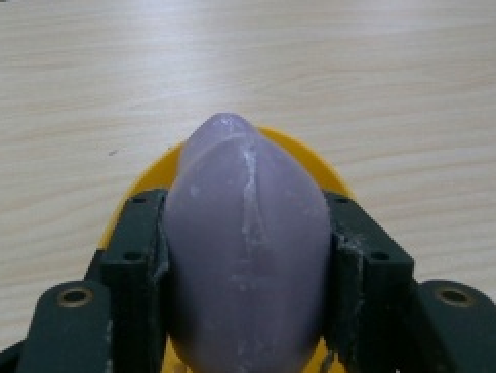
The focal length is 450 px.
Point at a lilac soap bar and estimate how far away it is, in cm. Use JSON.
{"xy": [244, 218], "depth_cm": 7.5}
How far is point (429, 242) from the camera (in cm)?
18.7
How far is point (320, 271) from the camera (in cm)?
8.3
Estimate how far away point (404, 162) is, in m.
0.220
